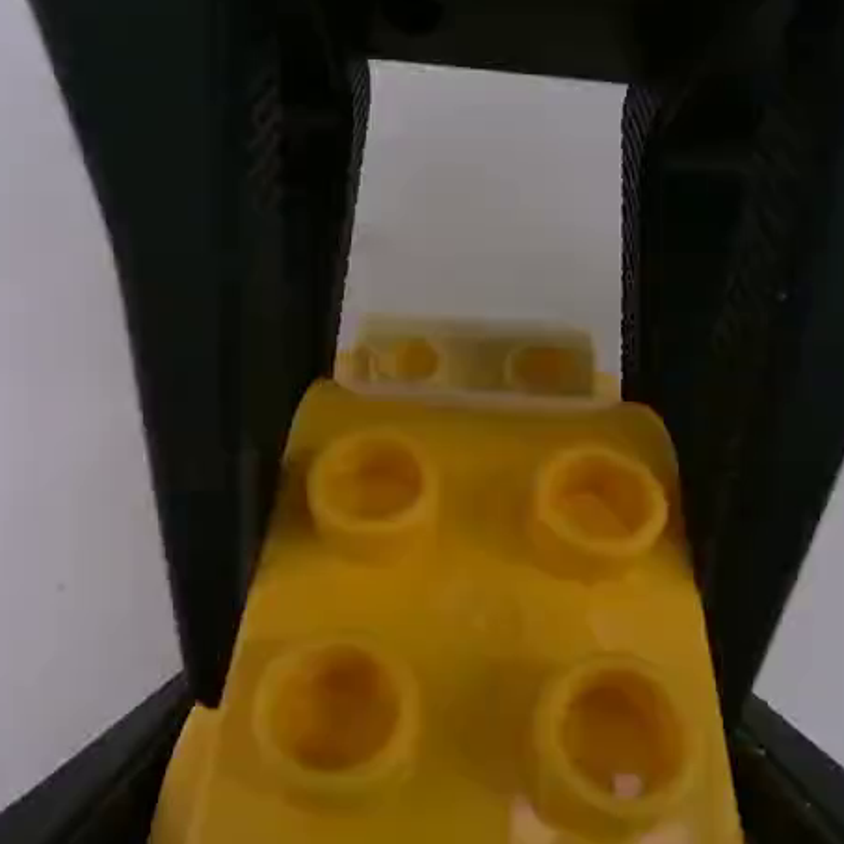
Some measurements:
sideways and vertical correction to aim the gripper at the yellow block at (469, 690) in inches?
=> right by 0.1 inches and up by 1.4 inches
